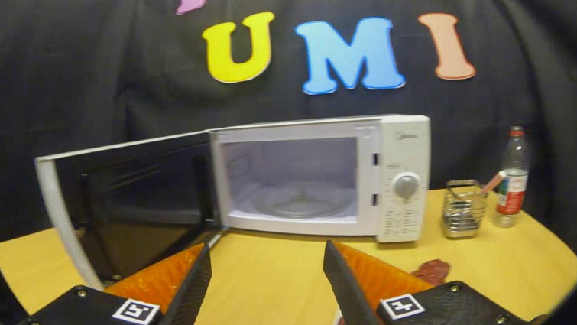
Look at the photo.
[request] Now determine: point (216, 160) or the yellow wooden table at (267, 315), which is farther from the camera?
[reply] Point (216, 160)
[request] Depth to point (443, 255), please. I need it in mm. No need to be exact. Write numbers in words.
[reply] Three hundred eight millimetres
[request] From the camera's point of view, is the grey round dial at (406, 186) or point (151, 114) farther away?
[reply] Point (151, 114)
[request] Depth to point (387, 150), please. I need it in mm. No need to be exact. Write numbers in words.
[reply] Three hundred twenty-six millimetres
